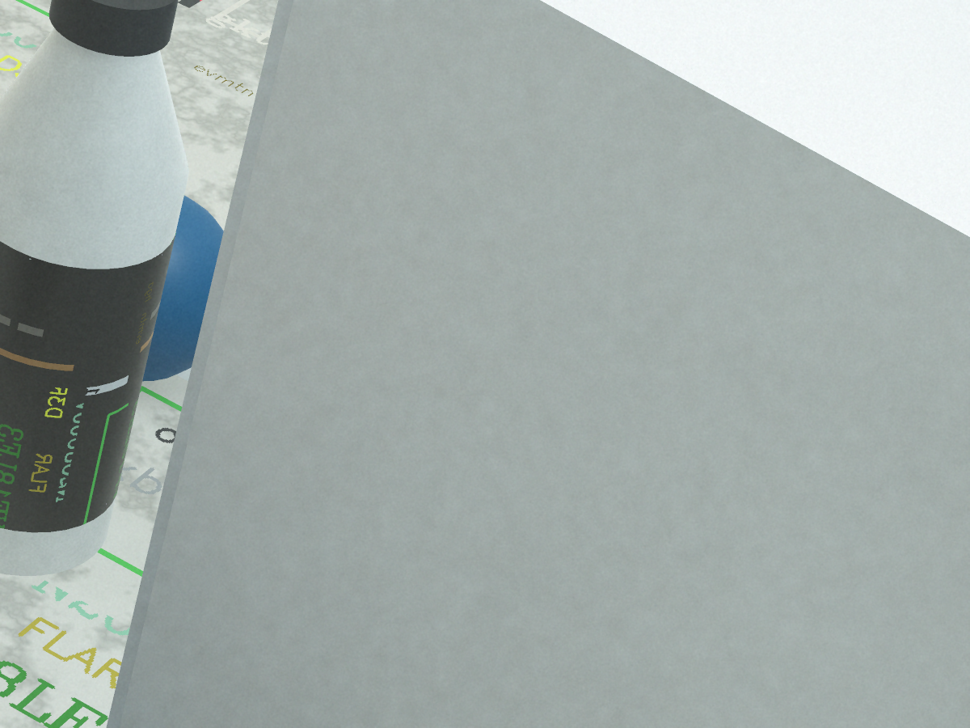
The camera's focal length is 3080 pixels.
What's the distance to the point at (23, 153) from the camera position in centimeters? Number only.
75.1

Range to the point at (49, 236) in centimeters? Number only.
75.6

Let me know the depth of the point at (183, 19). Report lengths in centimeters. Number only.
108.3

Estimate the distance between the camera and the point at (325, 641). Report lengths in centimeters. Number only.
54.3

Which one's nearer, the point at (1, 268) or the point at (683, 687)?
point at (683, 687)

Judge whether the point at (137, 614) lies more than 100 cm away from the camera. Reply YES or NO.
NO

